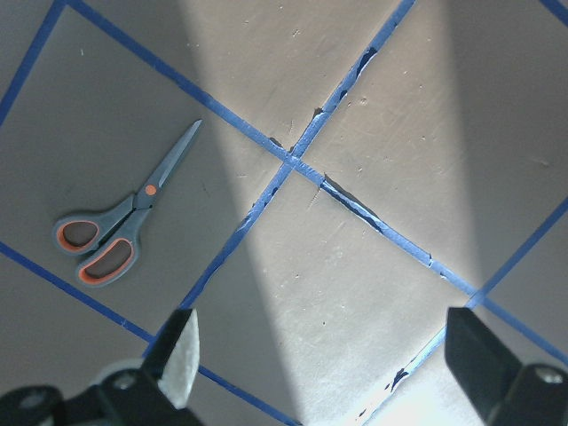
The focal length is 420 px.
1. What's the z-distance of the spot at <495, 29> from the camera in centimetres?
approximately 34.9 centimetres
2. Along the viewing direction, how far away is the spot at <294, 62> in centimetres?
approximately 35.9 centimetres
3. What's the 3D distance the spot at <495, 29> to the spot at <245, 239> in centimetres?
approximately 28.7 centimetres
